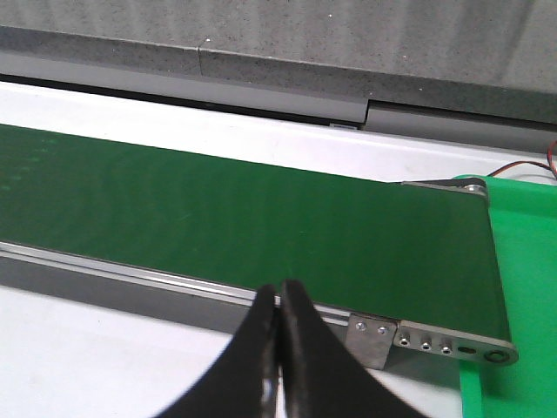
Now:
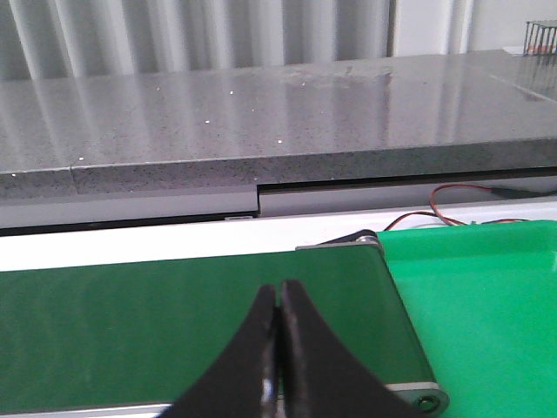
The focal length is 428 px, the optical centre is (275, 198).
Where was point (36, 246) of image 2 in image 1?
[159, 115]
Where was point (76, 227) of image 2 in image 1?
[193, 104]
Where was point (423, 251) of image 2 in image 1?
[525, 204]
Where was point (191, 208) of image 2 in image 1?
[300, 108]
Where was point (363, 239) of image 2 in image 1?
[471, 187]
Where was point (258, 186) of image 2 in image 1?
[371, 101]
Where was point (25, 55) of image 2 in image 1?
out of view
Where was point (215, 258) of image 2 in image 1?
[324, 174]
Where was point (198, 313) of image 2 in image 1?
[306, 224]
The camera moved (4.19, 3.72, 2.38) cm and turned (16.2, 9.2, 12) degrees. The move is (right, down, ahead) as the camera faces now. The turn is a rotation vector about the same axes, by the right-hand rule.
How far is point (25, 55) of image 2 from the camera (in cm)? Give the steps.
In image 1: out of view, so can't triangulate
Estimated depth ≈ 96.8 cm
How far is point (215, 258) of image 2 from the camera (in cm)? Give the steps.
In image 1: (324, 174)
Lens distortion: small
Corrected for the turn = (324, 174) rotated by (-16.2, -9.2, -12) degrees = (262, 293)
Shift in x = 262 - 215 = 47 px
Pixels from centre = 262 - 275 = -13 px
Depth = (focal length * move right - pixels from centre * move ahead) / shift = (428 * 4.19 - (-13) * 2.38) / 47 = (1793.32 - (-30.94)) / 47 = 1824.26 / 47 = 38.8 cm
